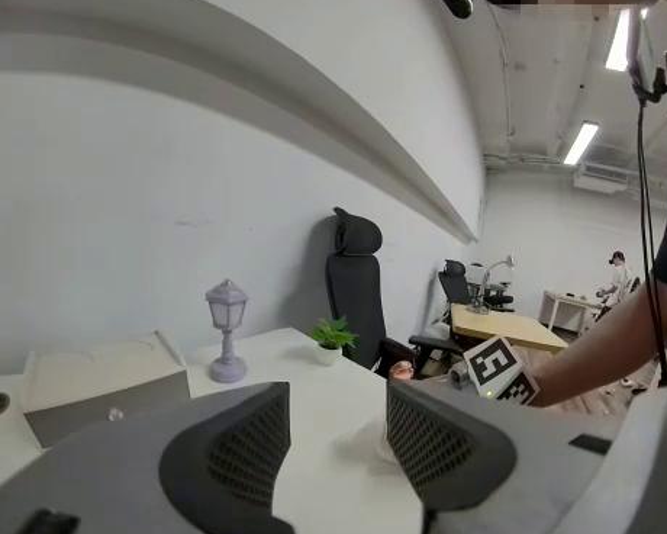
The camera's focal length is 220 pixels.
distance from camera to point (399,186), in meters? I'd estimate 1.224 m.
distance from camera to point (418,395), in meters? I'd estimate 0.084 m.
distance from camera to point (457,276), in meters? I'd estimate 1.995 m.
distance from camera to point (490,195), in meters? I'd estimate 3.626 m.
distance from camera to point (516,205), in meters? I'd estimate 3.329 m.
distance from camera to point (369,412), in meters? I'd estimate 0.340 m.
